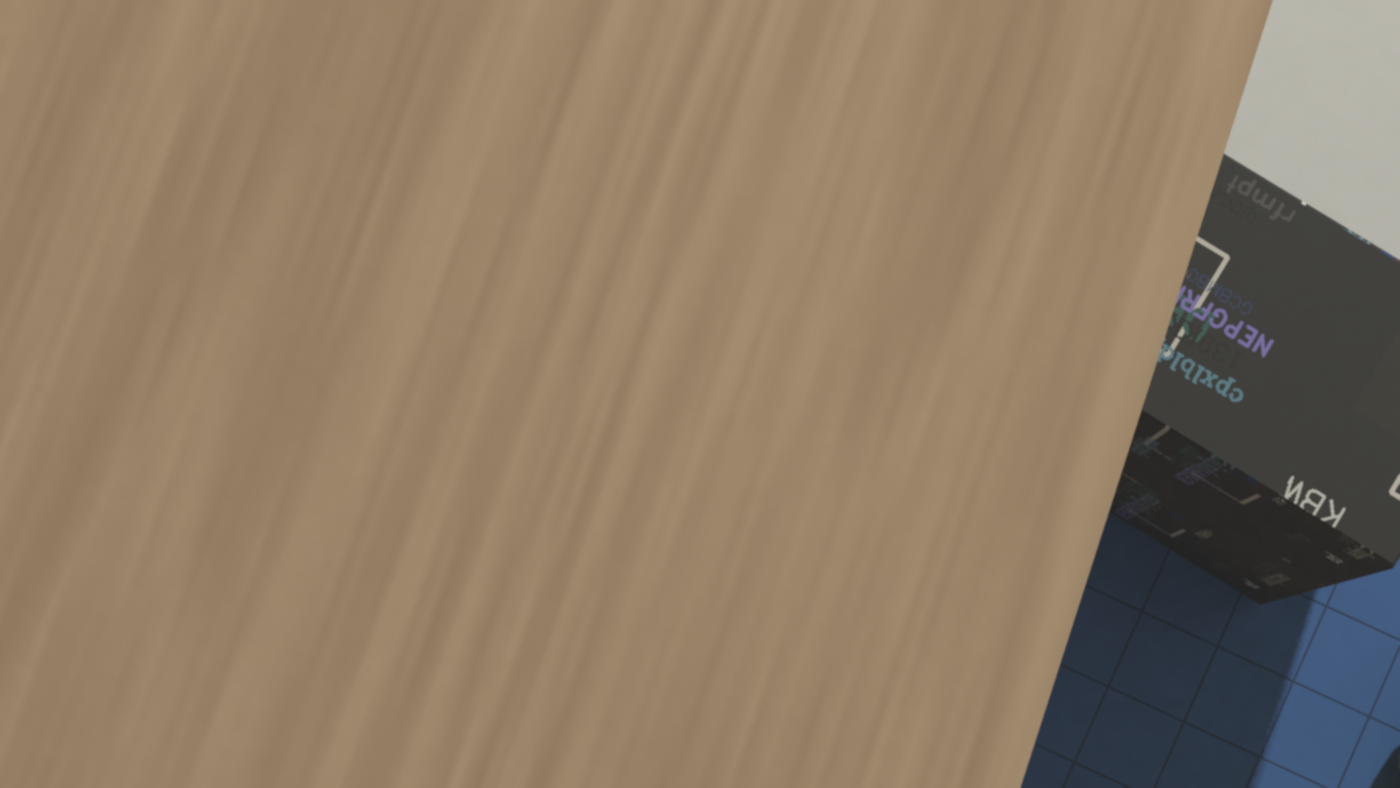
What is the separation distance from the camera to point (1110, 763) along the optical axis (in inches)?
33.05

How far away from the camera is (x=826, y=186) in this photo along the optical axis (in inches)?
13.09

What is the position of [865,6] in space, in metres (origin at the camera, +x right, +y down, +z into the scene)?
(0.018, -0.042, 0.335)

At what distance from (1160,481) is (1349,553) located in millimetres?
68

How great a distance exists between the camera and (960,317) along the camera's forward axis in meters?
0.331

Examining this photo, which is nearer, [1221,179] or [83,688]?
[83,688]

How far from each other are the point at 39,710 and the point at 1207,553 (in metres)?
0.529

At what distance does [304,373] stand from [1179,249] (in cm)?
9.4

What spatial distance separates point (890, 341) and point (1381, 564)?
1.250 ft

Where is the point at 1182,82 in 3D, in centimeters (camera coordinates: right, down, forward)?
(5.2, -3.4, 33.4)

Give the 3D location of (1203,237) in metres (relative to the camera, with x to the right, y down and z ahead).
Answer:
(0.112, -0.035, 0.690)

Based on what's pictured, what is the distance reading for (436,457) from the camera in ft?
1.079

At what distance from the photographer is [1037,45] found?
0.334 meters

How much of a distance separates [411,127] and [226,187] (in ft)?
0.068

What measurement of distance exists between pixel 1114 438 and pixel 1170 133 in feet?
0.110

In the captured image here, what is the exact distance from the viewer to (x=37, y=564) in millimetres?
328

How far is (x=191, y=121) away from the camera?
0.333m

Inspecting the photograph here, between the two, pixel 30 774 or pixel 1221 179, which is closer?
pixel 30 774

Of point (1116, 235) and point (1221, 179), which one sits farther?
point (1221, 179)

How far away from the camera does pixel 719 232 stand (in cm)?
33.2

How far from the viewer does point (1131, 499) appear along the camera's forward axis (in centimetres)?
80.4
